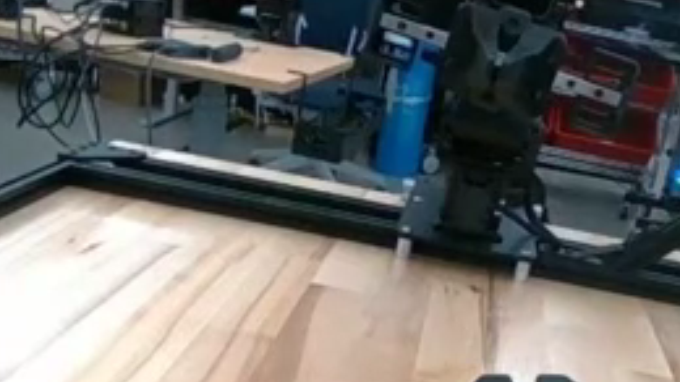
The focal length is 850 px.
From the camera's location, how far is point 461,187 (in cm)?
75.5

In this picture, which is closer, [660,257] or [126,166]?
[660,257]

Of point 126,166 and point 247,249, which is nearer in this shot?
point 247,249

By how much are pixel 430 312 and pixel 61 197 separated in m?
0.35

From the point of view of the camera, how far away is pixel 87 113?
2.20m

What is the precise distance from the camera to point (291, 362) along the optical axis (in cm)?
53.2

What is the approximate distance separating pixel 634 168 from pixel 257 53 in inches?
121.02

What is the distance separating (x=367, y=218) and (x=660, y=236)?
27.1 cm

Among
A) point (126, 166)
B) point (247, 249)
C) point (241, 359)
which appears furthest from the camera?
point (126, 166)

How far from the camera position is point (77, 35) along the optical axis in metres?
2.17

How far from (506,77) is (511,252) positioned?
0.757 ft

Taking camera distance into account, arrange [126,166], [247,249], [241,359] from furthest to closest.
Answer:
[126,166] → [247,249] → [241,359]

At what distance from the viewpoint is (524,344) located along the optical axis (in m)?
0.61

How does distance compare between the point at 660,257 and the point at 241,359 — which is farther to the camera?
the point at 660,257

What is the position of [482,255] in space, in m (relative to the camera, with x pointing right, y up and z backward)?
(0.130, -0.058, -0.755)

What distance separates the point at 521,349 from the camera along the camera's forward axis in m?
0.60

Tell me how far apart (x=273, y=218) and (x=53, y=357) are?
0.32 meters

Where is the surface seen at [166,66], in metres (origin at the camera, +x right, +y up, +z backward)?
(-0.393, 0.283, -2.070)

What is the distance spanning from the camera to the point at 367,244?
76.9cm

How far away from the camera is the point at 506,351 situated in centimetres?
58.7

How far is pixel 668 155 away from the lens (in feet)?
15.21

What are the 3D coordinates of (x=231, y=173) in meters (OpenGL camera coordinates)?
(-0.105, 0.015, -0.875)

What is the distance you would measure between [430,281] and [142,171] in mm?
317
